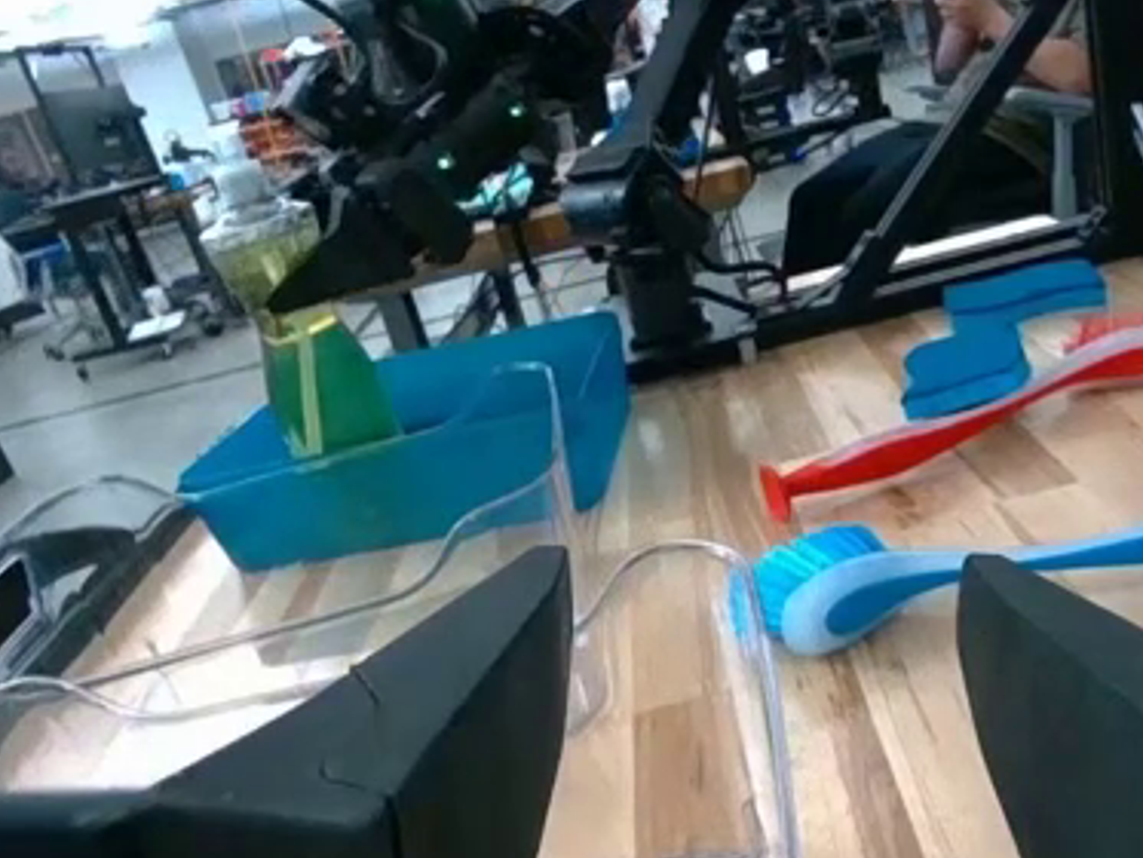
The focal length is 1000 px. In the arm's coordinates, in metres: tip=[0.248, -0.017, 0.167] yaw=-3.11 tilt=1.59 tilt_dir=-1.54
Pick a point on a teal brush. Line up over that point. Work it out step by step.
Teal brush: pixel (831, 580)
Where the gripper would land: below the picture
Error right in the picture ≈ 0.011 m
Error up in the picture ≈ 0.266 m
Picture right, in the arm's axes = (cos(yaw), sin(yaw)) = (cos(-3.11), sin(-3.11)) = (-1.000, -0.032)
Picture up, in the arm's axes = (-sin(yaw), cos(yaw)) = (0.032, -1.000)
Move = error right × picture right + error up × picture up = 0.011 × (-1.000, -0.032) + 0.266 × (0.032, -1.000) = (-0.002, -0.266) m
New position = tip + move = (0.248, -0.017) + (-0.002, -0.266) = (0.246, -0.283) m
Distance to move = √((-0.002)² + (-0.266)²) = 0.266 m
Already lined up (within 0.02 m)? 0.266 ≥ 0.02, so no
